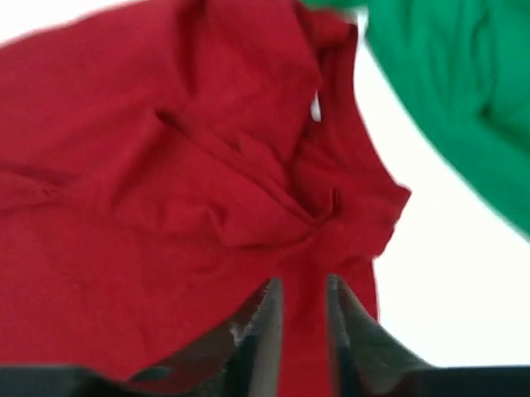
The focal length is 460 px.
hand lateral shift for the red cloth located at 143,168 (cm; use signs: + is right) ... -11.3
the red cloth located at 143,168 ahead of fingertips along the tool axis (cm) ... 14.9
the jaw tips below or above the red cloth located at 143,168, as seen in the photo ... below
